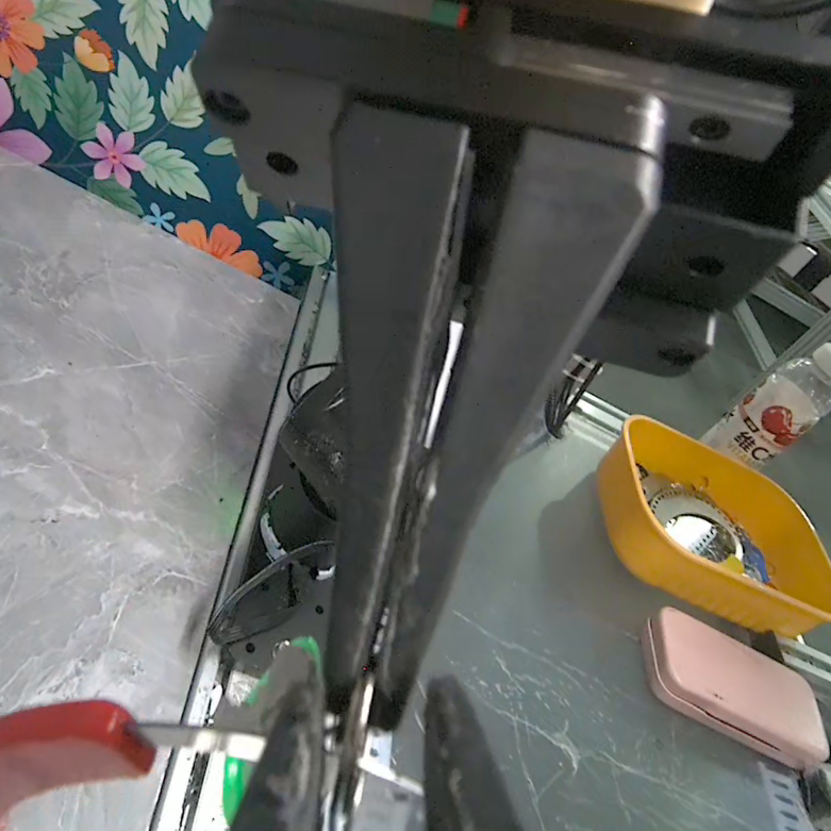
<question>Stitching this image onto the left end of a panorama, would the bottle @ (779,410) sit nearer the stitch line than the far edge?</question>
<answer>Yes</answer>
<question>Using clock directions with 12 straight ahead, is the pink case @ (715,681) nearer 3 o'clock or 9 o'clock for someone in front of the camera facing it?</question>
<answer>9 o'clock</answer>
